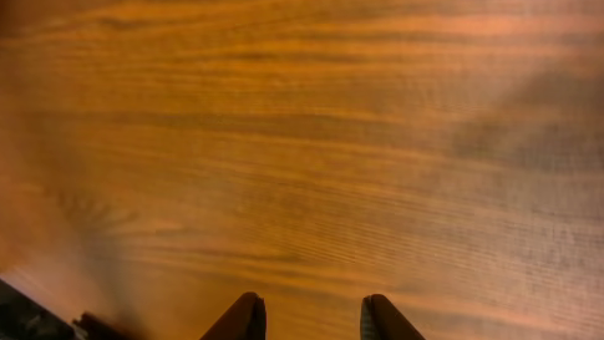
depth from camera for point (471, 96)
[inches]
6.1 inches

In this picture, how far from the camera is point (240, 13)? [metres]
0.204 metres

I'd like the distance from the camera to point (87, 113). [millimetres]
337 millimetres

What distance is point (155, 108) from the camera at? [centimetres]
28.0 centimetres

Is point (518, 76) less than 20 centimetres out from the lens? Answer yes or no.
yes

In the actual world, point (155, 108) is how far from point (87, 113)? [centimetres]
9.6 centimetres

